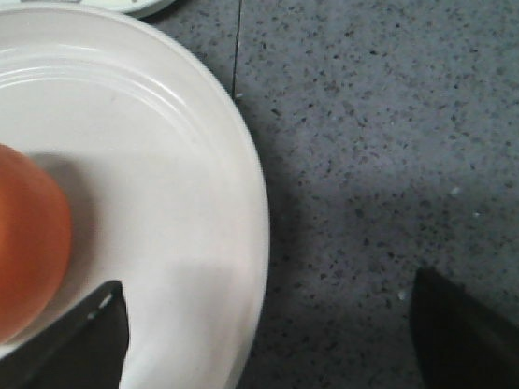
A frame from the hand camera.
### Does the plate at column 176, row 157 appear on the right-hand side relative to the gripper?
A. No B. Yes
A

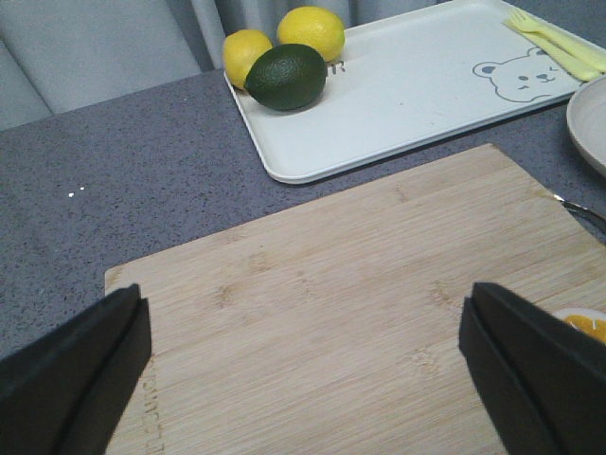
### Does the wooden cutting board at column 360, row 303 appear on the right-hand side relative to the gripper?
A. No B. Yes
B

